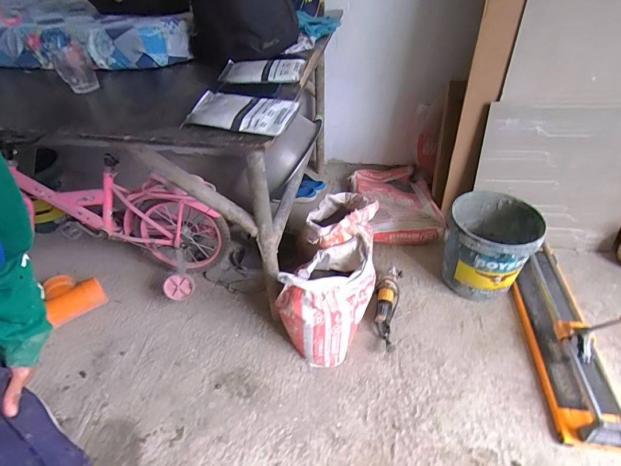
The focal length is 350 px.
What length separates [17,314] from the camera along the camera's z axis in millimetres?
510

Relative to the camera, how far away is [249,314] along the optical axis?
1.359 meters

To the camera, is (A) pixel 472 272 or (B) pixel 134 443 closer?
(B) pixel 134 443

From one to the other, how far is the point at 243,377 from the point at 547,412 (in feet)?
3.155

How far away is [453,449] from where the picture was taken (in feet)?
3.339

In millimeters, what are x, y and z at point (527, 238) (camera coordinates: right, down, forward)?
(790, 20, 1288)

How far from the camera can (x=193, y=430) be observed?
106.1cm

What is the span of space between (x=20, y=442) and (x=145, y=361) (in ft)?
2.419

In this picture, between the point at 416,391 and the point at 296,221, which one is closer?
the point at 416,391

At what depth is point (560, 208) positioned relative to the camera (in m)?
1.639

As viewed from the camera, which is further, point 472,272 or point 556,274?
point 556,274

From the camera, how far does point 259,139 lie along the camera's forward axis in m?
0.699

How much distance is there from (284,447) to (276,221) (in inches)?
26.92

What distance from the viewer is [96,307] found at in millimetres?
1369

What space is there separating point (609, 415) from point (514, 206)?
74.3cm

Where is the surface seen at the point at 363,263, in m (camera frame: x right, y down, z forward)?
(0.188, 0.109, 1.253)

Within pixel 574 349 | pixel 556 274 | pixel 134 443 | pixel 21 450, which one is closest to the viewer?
pixel 21 450

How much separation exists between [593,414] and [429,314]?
1.795ft

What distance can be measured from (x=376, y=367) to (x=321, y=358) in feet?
0.632

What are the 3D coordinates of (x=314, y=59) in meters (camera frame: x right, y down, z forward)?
(0.012, -0.556, 1.132)

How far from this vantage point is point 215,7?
916mm

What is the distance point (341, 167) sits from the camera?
81.07 inches

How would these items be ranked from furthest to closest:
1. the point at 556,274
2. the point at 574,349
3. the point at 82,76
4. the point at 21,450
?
the point at 556,274, the point at 574,349, the point at 82,76, the point at 21,450
